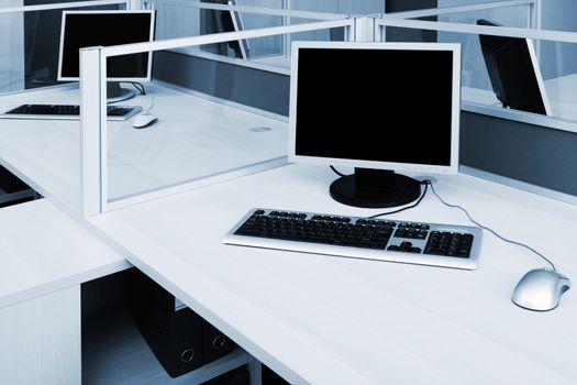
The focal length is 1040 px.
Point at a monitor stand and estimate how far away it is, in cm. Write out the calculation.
Position in the image: (375, 188)
Edge pixels: (330, 188), (420, 189)
Apparent span = √((420 - 330)² + (189 - 188)²) = 90 px
Real span ≈ 20.8 cm
Distance = focal length · real span / apparent span = 1040 · 20.8 / 90 = 240.4 cm
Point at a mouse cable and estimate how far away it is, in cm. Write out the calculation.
Position in the image: (491, 230)
Edge pixels: (431, 190), (556, 268)
Apparent span = √((556 - 431)² + (268 - 190)²) = 147 px
Real span ≈ 30.9 cm
Distance = focal length · real span / apparent span = 1040 · 30.9 / 147 = 218.6 cm
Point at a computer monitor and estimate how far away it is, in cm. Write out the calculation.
Position in the image: (375, 114)
Edge pixels: (291, 97), (456, 132)
Apparent span = √((456 - 291)² + (132 - 97)²) = 169 px
Real span ≈ 38.1 cm
Distance = focal length · real span / apparent span = 1040 · 38.1 / 169 = 234.5 cm
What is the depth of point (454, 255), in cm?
204.0
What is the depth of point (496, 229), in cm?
219.2
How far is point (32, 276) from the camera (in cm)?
207.9
